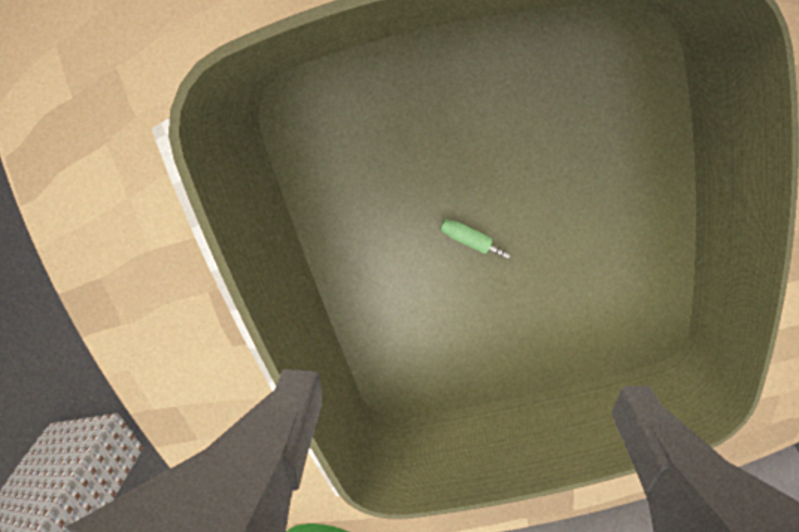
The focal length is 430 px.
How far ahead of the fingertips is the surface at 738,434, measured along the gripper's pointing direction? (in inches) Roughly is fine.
It's 5 inches.
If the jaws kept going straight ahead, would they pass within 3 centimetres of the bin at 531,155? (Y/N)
N
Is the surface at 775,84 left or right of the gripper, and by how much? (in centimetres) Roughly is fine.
I'd say 13 centimetres right.
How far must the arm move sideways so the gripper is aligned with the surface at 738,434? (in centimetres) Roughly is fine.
About 30 centimetres right, I think.
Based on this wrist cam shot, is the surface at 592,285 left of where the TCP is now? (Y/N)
N
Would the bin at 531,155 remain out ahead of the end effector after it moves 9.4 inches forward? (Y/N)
N
